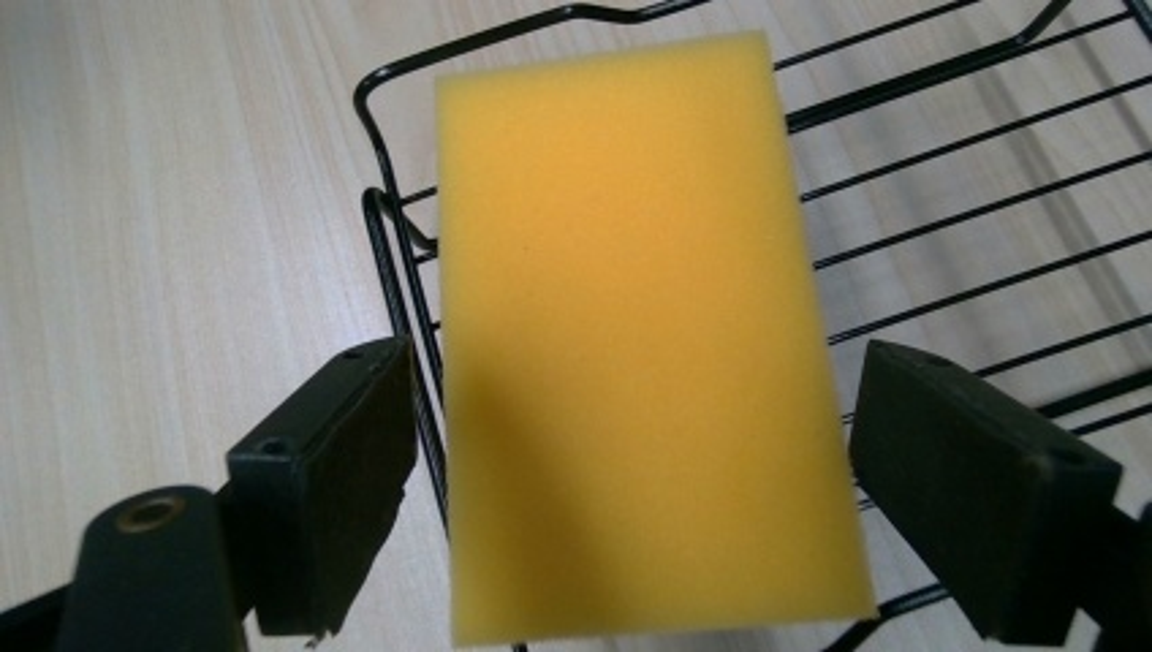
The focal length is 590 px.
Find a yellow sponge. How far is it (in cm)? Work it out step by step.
Position in the image: (653, 509)
Edges: (448, 357), (818, 323)
Size in the image = sqrt((818 - 448)^2 + (357 - 323)^2) = 372 px
Physical size: about 6.6 cm
Depth = focal length * physical size / size in the image = 590 * 6.6 / 372 = 10.5 cm
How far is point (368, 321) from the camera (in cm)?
18.5
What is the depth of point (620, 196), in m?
0.111
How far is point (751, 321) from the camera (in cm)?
10.4
